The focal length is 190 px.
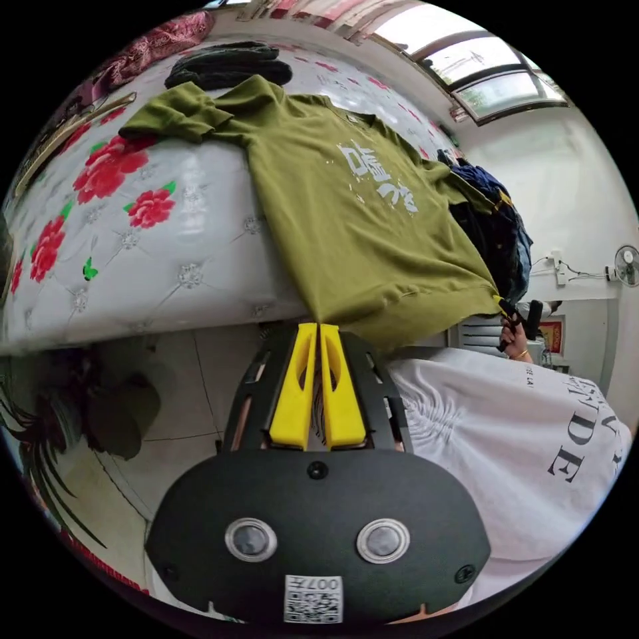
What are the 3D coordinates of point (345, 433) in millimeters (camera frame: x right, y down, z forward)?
(8, 40, 62)

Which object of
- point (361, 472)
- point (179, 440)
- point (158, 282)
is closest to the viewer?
point (361, 472)

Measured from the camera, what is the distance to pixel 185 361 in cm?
79.6

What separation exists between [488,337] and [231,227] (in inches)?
92.21

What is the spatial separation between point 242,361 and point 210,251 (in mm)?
834

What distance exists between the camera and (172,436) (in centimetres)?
68.6

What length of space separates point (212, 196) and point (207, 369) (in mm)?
873

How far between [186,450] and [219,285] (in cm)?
106.0

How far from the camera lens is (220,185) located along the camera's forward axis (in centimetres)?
21.4

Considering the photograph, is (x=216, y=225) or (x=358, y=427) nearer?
(x=358, y=427)

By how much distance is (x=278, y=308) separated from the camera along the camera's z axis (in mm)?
270

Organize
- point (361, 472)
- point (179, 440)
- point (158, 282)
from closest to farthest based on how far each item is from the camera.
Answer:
point (361, 472) → point (158, 282) → point (179, 440)

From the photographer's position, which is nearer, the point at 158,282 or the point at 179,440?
the point at 158,282

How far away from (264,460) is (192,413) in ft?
3.483

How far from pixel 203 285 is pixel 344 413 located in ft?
0.743

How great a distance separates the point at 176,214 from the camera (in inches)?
7.24

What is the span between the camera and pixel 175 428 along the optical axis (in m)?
0.705

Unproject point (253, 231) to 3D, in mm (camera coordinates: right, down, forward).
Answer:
(-98, -132, 234)

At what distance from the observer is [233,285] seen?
22.5cm

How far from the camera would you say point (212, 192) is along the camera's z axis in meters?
0.208

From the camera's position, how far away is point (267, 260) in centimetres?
24.3

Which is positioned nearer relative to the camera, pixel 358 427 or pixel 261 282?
pixel 358 427

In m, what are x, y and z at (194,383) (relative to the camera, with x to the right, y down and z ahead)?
(-0.661, 0.300, 0.799)
